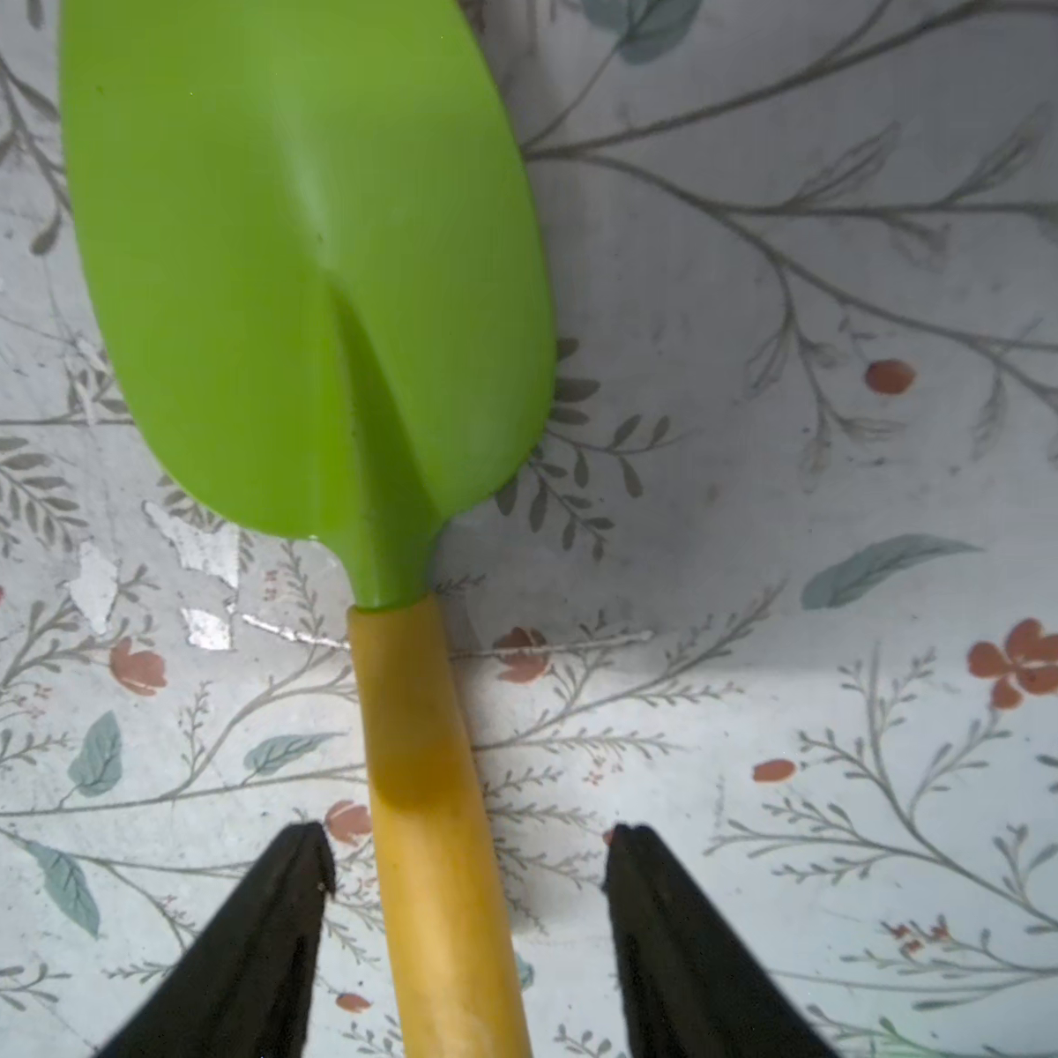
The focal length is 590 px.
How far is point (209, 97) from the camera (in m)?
0.086
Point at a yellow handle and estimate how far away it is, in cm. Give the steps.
Position in the image: (442, 894)
Endpoints: (374, 844), (488, 824)
Span in pixels = sqrt((488 - 374)^2 + (844 - 824)^2) = 116 px
Actual span: about 2.2 cm
Depth = focal length * actual span / span in pixels = 590 * 2.2 / 116 = 11.2 cm
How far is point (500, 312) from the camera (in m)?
0.098
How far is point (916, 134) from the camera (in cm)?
9.1
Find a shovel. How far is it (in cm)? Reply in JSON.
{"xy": [313, 255], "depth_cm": 9.4}
